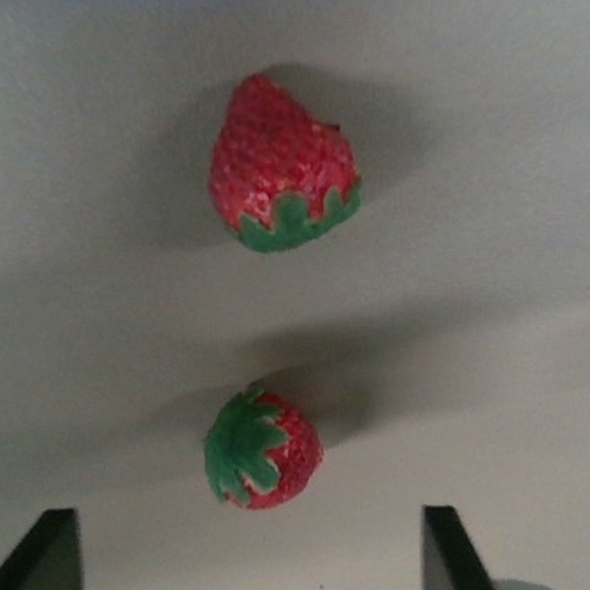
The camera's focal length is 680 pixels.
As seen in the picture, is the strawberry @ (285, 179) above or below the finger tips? Above
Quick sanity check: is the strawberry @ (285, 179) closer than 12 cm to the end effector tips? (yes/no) Yes
